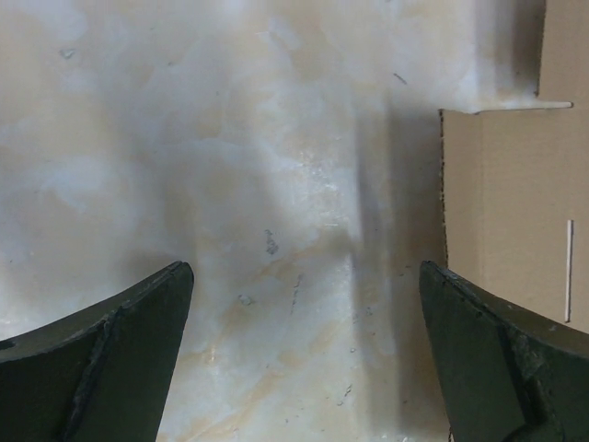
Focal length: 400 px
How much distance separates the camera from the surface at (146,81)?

5.6 inches

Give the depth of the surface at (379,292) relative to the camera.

7.2 inches

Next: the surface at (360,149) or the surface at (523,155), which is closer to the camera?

the surface at (360,149)

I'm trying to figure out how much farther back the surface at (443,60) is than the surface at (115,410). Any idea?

3.3 inches

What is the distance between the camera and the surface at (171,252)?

6.0 inches

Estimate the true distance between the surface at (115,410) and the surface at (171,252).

2.7 inches

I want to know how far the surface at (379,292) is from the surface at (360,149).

2.6 inches

